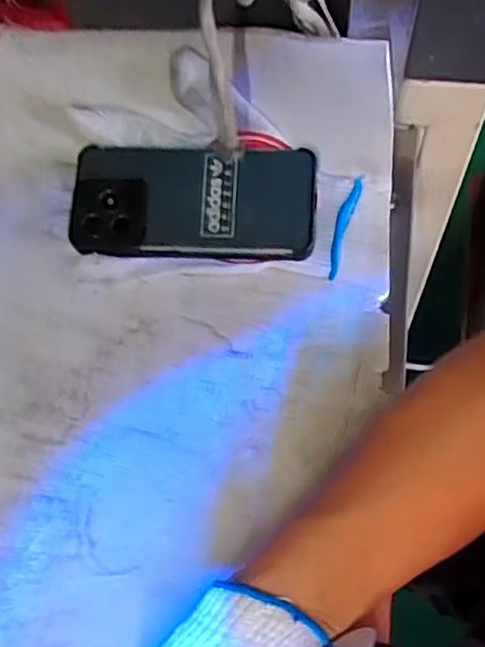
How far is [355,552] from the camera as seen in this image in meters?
0.29

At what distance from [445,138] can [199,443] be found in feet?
1.02

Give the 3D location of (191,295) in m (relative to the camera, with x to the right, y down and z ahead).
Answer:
(-0.034, -0.016, 0.454)

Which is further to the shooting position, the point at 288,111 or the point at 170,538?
the point at 288,111

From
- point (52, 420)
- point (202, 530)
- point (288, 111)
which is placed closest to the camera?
point (202, 530)

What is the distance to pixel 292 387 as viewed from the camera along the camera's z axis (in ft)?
1.37

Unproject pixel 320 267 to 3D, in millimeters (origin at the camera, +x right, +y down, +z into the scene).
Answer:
(53, -35, 456)

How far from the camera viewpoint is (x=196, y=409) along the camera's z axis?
1.376ft

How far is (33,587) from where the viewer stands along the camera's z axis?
1.211 feet

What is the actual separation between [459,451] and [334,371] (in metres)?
0.13

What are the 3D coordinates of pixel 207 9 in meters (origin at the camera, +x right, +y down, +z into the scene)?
(-0.018, -0.163, 0.392)

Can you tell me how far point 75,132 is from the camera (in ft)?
1.64

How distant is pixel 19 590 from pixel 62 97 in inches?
13.26

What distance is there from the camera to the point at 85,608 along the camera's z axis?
14.28 inches

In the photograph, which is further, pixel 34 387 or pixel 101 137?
pixel 101 137

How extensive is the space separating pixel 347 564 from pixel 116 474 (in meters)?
0.17

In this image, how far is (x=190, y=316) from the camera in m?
0.45

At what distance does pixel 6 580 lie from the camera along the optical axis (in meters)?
0.37

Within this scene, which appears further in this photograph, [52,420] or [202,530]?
[52,420]

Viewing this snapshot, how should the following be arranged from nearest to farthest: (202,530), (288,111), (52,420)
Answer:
(202,530) → (52,420) → (288,111)

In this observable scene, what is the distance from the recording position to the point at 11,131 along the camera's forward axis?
0.50m

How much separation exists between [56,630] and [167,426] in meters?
0.14

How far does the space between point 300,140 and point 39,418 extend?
0.849ft
